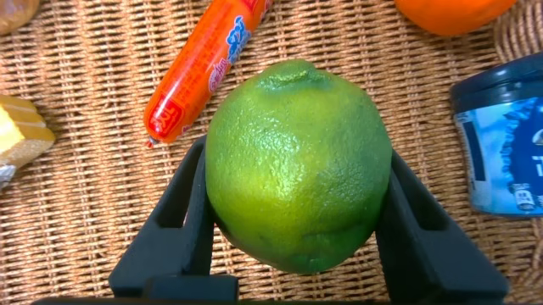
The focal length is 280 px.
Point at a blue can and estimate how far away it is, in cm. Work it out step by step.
Location: (501, 135)
Edges: (496, 67), (496, 214)
Size in pixels = 214 − 67 = 147 px
True size ≈ 8.1 cm
Depth = focal length × true size ÷ size in pixels = 280 × 8.1 ÷ 147 = 15.4 cm
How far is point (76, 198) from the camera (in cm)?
18.6
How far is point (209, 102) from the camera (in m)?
0.182
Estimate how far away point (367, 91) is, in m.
0.188
